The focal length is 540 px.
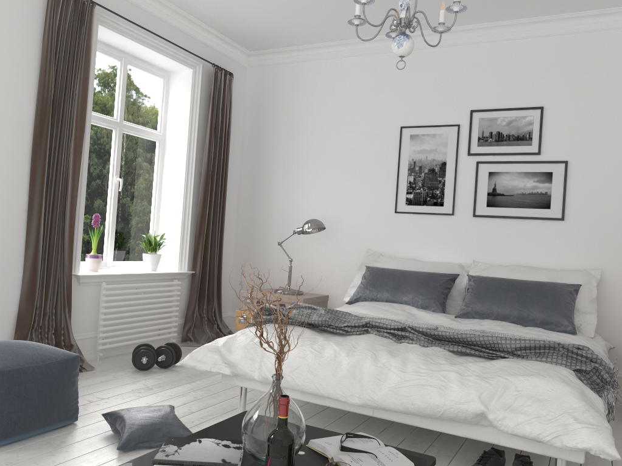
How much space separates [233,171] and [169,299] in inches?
63.7

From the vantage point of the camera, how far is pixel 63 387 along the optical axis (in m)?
2.71

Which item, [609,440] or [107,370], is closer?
[609,440]

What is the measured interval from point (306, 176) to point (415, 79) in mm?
1412

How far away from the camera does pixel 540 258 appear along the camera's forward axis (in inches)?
175

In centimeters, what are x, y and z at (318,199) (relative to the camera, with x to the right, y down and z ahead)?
(8, -33, 541)

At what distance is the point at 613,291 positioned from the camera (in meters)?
4.19

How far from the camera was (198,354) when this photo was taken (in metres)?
3.04

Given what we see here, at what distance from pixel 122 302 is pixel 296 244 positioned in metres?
1.85

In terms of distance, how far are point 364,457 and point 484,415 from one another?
2.65ft

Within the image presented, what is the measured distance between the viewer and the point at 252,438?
1.70 meters

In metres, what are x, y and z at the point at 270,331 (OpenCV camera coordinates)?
(-0.23, 0.56, 3.08)

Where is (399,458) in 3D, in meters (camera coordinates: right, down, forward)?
(0.29, 0.75, 1.80)

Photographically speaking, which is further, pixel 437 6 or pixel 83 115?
pixel 437 6

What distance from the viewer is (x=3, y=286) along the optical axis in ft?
11.8

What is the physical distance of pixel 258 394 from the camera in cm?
361

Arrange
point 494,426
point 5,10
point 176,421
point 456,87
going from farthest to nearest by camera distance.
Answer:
1. point 456,87
2. point 5,10
3. point 176,421
4. point 494,426

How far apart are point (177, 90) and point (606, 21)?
3.77 metres

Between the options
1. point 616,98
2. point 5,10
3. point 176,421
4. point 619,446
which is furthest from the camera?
point 616,98

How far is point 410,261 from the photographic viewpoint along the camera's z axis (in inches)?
185

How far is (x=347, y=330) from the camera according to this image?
10.5ft

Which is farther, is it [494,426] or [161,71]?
[161,71]

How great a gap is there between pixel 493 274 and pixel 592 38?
2.06 m
